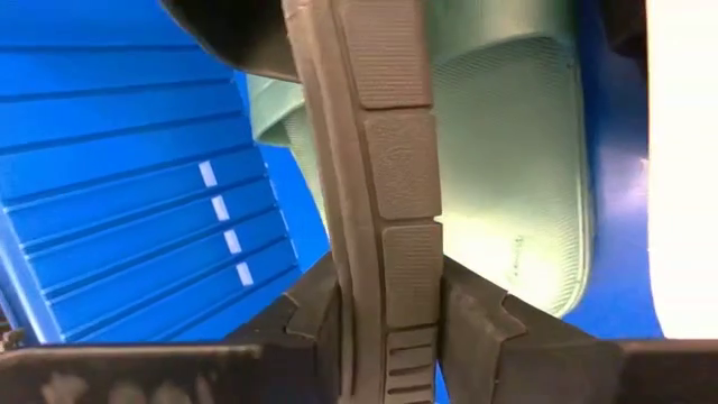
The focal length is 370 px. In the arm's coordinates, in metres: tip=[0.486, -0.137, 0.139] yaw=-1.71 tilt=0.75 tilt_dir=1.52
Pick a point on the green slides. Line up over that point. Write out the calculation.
Green slides: at (511, 168)
Going straight down, the gripper lands at: (520, 179)
Offset right in the picture ≈ -0.005 m
Offset up in the picture ≈ 0.004 m
Picture right, in the arm's axes = (cos(yaw), sin(yaw)) = (cos(-1.71), sin(-1.71)) = (-0.139, -0.990)
Picture up, in the arm's axes = (-sin(yaw), cos(yaw)) = (0.990, -0.139)
Move = offset right × picture right + offset up × picture up = -0.005 × (-0.139, -0.990) + 0.004 × (0.990, -0.139) = (0.005, 0.004) m
Goal = tip + move = (0.486, -0.137) + (0.005, 0.004) = (0.491, -0.133) m
Length of the move = √(0.005² + 0.004²) = 0.006 m
Lined up to begin with (within 0.02 m)? 0.006 < 0.02, so yes
